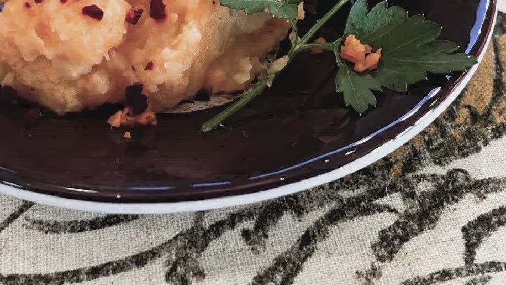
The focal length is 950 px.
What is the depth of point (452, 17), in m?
0.259
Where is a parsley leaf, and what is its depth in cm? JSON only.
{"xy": [404, 45], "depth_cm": 24.9}
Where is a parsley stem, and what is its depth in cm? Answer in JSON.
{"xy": [267, 78], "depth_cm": 25.7}
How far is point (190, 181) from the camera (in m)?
0.219
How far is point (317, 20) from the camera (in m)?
0.287
